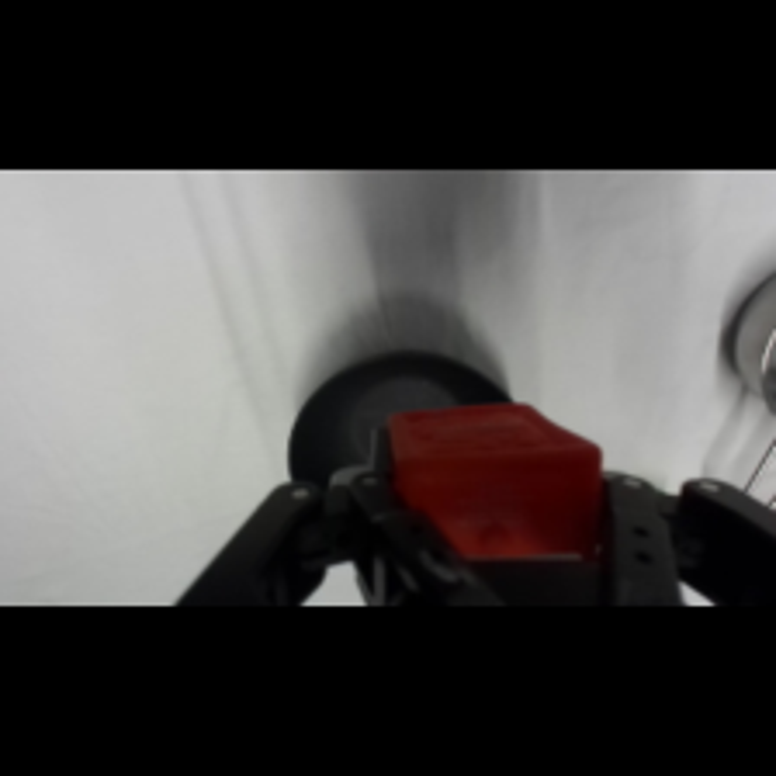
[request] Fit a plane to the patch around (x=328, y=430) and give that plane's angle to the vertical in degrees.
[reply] 35°.
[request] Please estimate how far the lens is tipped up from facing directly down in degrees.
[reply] 22°.
